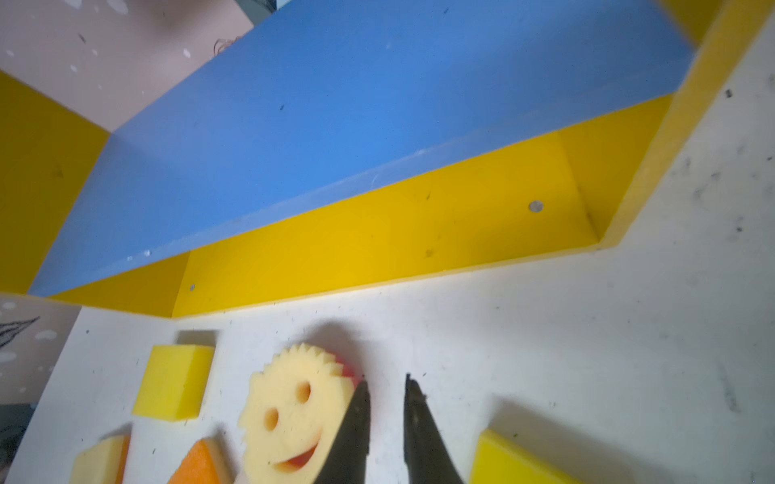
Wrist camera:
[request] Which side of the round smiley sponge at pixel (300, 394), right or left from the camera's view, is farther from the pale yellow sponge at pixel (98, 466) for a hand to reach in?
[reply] right
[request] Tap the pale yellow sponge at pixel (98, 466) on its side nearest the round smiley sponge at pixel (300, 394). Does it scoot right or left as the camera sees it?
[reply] left
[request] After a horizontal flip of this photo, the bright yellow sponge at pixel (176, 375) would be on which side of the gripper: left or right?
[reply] right
